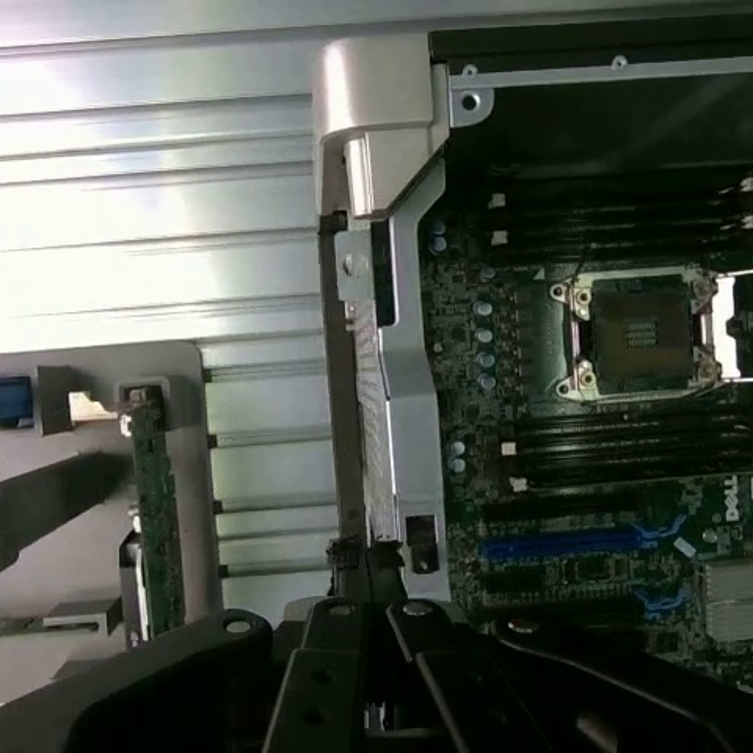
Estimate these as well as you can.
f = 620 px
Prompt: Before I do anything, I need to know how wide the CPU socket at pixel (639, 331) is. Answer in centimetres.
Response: Approximately 8.4 centimetres.

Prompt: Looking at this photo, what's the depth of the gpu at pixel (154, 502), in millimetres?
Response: I'd say 305 millimetres.

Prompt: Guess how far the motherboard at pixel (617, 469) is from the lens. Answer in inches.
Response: Around 13.9 inches.

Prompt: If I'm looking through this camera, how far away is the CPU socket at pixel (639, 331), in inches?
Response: The camera is 13.8 inches from the CPU socket at pixel (639, 331).

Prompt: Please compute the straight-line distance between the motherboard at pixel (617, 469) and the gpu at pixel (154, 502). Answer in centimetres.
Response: My estimate is 25.7 centimetres.

